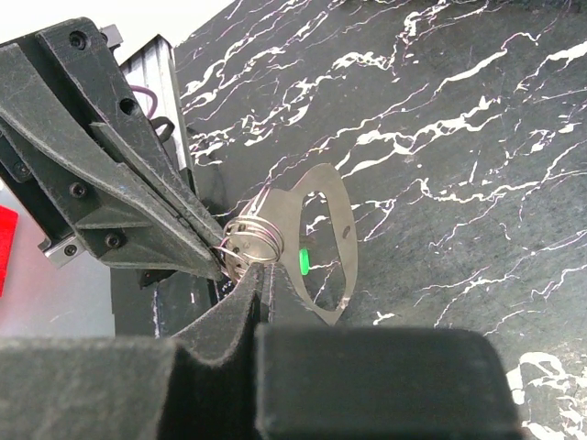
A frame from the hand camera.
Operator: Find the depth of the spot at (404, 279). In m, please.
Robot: ~0.288 metres
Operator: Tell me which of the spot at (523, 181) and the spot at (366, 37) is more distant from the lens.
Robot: the spot at (366, 37)
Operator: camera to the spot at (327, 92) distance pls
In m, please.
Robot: ~0.404 metres
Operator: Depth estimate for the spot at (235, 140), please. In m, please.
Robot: ~0.441 metres
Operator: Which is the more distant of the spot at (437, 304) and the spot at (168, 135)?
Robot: the spot at (168, 135)
